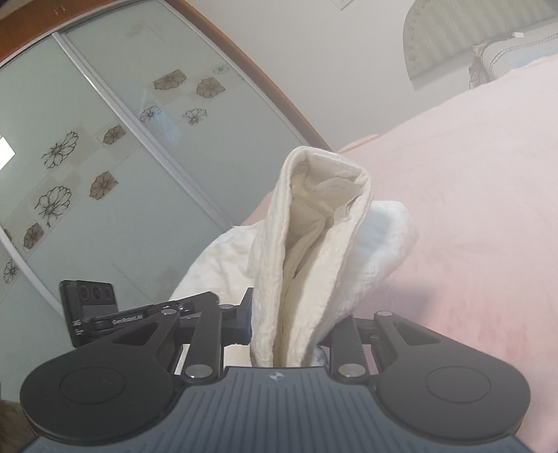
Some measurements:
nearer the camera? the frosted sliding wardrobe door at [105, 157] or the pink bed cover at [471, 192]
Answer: the pink bed cover
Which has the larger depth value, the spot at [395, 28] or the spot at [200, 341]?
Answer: the spot at [395, 28]
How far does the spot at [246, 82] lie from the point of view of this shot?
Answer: 1399mm
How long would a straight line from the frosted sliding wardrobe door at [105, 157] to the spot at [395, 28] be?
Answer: 1437mm
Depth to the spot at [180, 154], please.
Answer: 1162mm
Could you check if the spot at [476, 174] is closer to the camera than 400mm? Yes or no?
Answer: yes
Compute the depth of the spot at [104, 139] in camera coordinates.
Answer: 953mm
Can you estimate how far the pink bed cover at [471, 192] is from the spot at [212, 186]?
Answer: 1175mm
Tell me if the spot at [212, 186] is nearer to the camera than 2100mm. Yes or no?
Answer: yes
